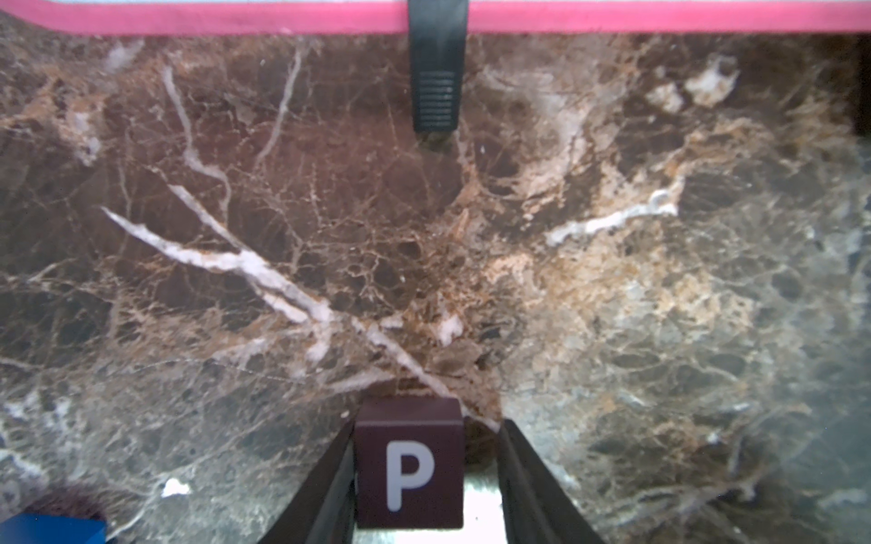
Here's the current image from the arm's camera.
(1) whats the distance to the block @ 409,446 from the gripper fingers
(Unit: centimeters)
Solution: 1.4 centimetres.
